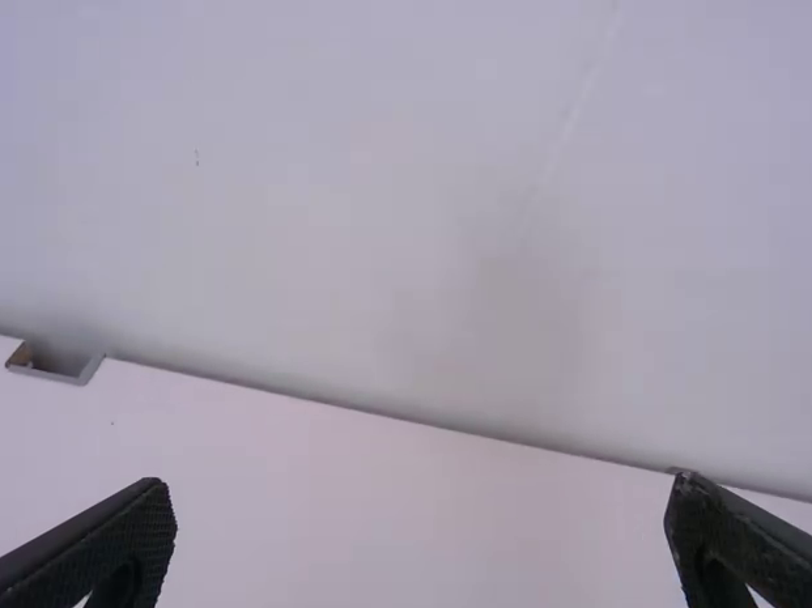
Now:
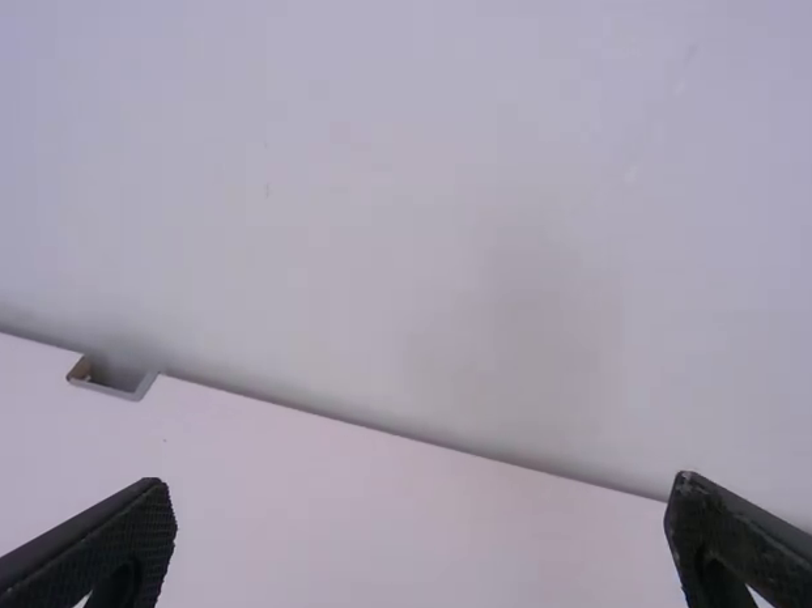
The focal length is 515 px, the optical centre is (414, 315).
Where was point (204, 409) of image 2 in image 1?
[155, 392]
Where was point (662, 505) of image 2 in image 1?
[634, 470]
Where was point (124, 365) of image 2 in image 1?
[70, 349]
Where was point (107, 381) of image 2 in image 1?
[49, 366]
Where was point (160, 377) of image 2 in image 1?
[106, 360]
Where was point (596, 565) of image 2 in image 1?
[568, 533]
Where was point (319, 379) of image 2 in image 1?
[277, 356]
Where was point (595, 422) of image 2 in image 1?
[564, 389]
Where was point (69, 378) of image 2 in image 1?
[8, 365]
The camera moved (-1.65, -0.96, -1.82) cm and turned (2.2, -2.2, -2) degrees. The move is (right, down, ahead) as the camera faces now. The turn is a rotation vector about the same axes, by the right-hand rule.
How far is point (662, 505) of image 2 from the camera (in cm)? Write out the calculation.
In image 1: (634, 470)
Lens distortion: small
With the camera's turn undone = (634, 470) rotated by (-2.2, 2.2, 2) degrees = (655, 503)
Disparity in x = 655 - 662 = -7 px, too small to triangulate
Depth ≈ 46.6 cm
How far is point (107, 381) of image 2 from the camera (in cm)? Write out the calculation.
In image 1: (49, 366)
Lens distortion: small
With the camera's turn undone = (49, 366) rotated by (-2.2, 2.2, 2) degrees = (75, 372)
Disparity in x = 75 - 107 = -32 px
Pixels from centre = 75 - 414 = -339 px
Depth = (focal length × move right - pixels from centre × move ahead) / disparity = (515 × (-1.65) - (-339) × (-1.82)) / (-32) = (-849.75 - 616.98) / (-32) = -1466.73 / (-32) = 45.8 cm
